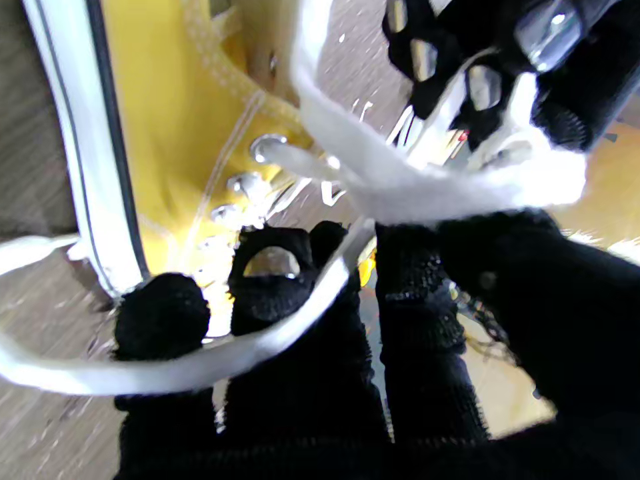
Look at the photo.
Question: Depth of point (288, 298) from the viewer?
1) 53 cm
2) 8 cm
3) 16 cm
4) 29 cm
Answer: 2) 8 cm

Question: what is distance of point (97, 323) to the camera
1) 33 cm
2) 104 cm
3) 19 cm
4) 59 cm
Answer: 3) 19 cm

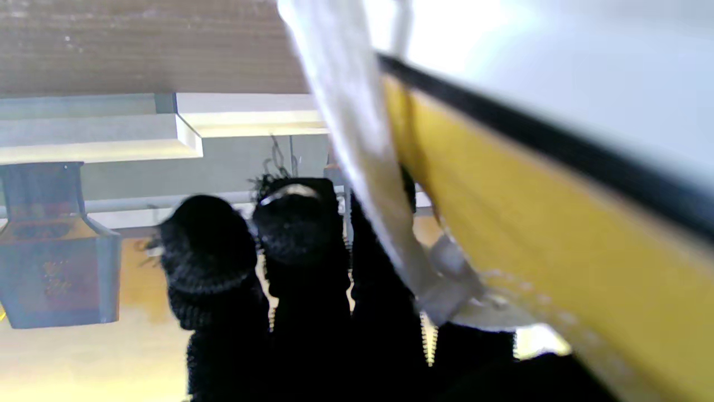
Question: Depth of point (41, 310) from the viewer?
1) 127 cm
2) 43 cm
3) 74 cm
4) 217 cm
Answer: 2) 43 cm

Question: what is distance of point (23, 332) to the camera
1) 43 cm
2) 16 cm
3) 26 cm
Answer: 1) 43 cm

